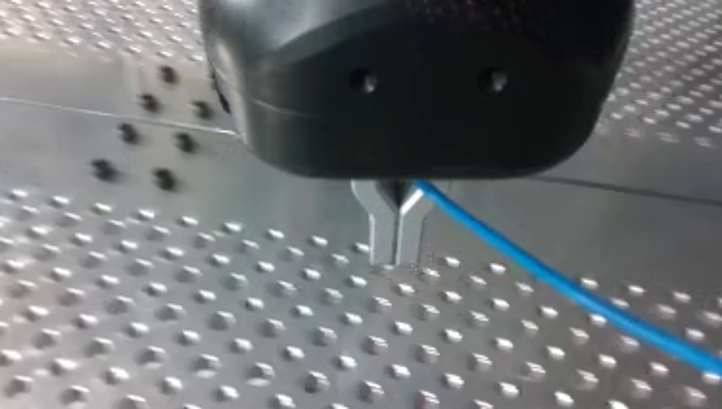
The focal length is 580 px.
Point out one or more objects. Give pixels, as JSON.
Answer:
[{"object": "cable", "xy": [557, 283]}]

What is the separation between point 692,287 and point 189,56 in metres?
0.306

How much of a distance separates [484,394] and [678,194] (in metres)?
0.171

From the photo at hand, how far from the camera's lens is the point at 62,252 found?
24.5cm

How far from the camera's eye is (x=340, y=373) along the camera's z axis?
0.704 ft

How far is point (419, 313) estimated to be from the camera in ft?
0.779

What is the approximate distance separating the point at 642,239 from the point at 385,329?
13.9 cm

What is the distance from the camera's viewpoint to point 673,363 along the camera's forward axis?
0.230m

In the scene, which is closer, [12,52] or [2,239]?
[2,239]

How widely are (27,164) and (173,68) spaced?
109 mm

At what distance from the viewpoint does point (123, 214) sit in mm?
264

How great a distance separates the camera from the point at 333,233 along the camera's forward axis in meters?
0.267

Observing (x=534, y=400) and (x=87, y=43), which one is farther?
(x=87, y=43)

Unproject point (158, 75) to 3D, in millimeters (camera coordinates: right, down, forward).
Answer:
(-121, -77, 350)

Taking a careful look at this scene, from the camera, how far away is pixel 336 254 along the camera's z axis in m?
0.258

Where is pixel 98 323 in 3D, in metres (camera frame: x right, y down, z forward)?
(-0.100, 0.046, 0.221)

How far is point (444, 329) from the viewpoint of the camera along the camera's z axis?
0.765 ft

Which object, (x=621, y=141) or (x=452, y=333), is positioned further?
(x=621, y=141)
